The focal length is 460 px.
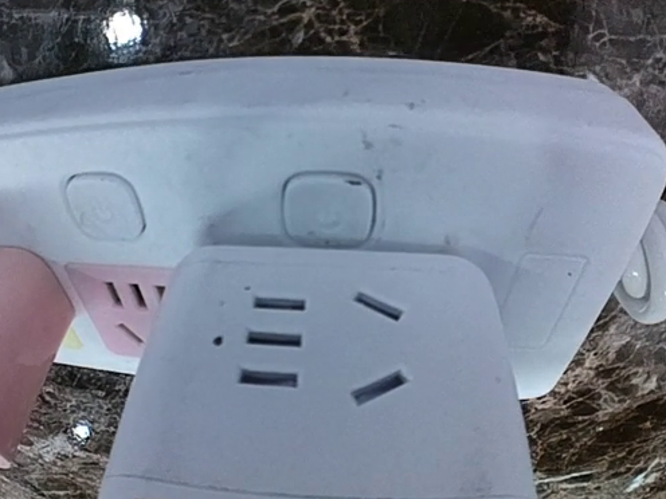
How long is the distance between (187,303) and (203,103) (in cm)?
3.3

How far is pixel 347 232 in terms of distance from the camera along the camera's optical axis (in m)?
0.082

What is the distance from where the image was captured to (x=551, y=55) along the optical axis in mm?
97

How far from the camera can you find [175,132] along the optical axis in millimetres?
71

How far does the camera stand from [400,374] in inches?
2.45

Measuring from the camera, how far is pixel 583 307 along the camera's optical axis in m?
0.092

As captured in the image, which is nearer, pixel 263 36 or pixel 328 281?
pixel 328 281

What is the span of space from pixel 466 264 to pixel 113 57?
0.100 meters

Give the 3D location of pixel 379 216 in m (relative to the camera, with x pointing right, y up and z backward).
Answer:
(0.008, 0.006, -0.080)

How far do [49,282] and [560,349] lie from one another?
0.121 meters

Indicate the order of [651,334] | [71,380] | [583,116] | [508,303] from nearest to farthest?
1. [583,116]
2. [508,303]
3. [651,334]
4. [71,380]

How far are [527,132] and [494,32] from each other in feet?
0.141

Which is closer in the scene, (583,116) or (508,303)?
(583,116)

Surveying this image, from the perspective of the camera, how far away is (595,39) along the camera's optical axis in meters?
0.094

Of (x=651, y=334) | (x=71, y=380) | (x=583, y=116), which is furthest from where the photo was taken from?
(x=71, y=380)

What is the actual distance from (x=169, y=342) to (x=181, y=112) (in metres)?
0.037

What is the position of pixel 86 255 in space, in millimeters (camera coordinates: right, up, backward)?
(-53, -1, -89)

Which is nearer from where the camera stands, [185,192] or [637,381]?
[185,192]

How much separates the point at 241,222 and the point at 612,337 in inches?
5.08

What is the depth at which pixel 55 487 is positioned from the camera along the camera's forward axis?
217 mm

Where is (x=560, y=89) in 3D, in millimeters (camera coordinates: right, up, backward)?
(44, 31, -77)

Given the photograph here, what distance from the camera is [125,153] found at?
7.3 cm

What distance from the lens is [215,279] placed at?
7.4 centimetres
